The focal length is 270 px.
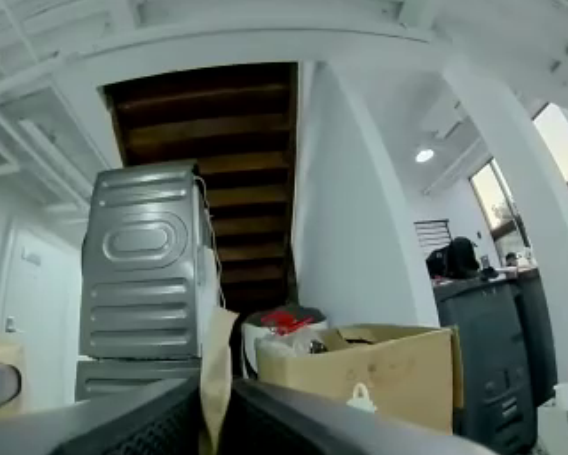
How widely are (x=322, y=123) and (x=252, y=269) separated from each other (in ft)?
4.912

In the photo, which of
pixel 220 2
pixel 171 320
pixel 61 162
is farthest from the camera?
pixel 61 162

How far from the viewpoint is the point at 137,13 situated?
1101 millimetres

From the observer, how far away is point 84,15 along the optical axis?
3.374ft

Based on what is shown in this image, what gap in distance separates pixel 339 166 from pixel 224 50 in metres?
0.920

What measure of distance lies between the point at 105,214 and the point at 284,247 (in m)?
1.679

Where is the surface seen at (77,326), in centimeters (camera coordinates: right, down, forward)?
(-238.1, 116.6, 242.4)

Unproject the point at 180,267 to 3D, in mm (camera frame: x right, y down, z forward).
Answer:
(-384, 149, 941)

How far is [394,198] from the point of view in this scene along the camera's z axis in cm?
117.7

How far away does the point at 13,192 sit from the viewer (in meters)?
1.647

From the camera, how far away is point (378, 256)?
1251 mm

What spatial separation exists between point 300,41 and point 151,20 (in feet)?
2.800

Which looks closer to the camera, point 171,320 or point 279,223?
point 171,320

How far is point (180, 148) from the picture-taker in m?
1.779

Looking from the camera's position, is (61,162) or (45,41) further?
(61,162)

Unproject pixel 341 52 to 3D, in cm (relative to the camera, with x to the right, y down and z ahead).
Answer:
(38.0, -103.6, 149.7)

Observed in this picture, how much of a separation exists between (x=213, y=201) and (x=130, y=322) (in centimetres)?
133.4

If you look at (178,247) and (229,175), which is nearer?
(178,247)

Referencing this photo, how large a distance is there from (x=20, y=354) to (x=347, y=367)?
695 millimetres

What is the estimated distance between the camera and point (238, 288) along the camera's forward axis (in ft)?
8.957

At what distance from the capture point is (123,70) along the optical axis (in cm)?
122.2

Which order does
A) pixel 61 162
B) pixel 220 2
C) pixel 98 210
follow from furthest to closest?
pixel 61 162 → pixel 220 2 → pixel 98 210

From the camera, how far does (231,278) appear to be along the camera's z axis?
253.7 cm
